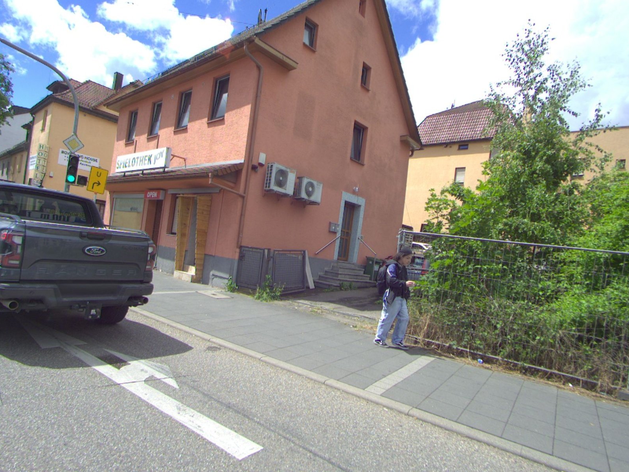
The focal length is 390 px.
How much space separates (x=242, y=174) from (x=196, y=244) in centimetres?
303

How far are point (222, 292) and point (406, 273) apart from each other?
5221 millimetres

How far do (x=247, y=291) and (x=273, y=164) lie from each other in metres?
3.48

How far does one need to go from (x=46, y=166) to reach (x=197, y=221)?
19.8 metres

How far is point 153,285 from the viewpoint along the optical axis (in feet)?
15.5

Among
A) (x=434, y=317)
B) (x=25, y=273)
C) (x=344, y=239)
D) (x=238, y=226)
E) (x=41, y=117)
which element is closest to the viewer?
(x=25, y=273)

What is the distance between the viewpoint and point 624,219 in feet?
20.5

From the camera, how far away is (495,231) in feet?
25.4

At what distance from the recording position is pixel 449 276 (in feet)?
23.5

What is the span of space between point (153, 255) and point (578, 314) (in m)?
6.10

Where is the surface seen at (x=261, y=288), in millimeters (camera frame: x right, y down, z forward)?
(-1361, 1298, 9847)

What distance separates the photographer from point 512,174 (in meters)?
8.46

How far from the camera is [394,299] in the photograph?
21.0 ft

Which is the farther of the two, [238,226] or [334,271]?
[334,271]

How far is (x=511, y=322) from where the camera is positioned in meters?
6.25

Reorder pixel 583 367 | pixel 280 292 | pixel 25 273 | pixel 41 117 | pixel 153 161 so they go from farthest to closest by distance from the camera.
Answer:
1. pixel 41 117
2. pixel 153 161
3. pixel 280 292
4. pixel 583 367
5. pixel 25 273

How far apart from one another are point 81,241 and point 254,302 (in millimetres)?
5578

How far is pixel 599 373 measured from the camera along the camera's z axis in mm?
5754

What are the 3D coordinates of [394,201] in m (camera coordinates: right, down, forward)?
(3.36, -1.38, 16.44)

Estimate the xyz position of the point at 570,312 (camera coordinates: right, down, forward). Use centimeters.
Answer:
(437, 127, 676)

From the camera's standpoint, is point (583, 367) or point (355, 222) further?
point (355, 222)

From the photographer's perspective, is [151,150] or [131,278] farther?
[151,150]

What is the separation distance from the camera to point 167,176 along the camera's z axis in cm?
1157
